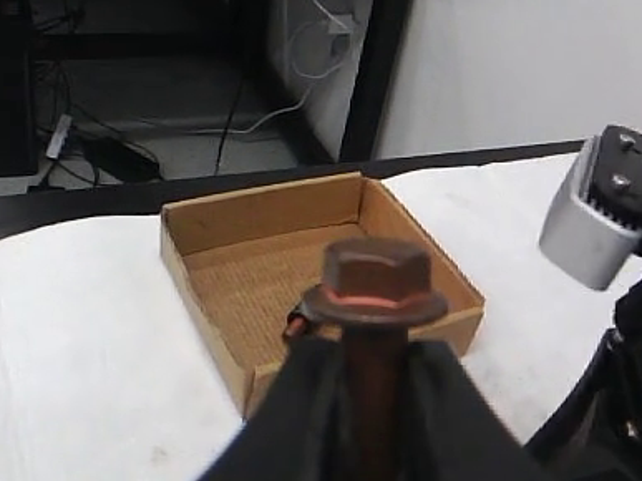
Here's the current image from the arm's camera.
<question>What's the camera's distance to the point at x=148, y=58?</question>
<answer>It's 2.279 meters away.</answer>
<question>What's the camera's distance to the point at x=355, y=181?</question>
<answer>It's 0.593 meters away.</answer>
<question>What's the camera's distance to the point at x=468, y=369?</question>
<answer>It's 0.509 meters away.</answer>
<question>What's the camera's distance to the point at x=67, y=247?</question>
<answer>It's 0.541 meters away.</answer>
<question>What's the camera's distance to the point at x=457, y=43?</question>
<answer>It's 1.432 meters away.</answer>
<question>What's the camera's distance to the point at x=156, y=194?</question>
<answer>It's 0.601 meters away.</answer>
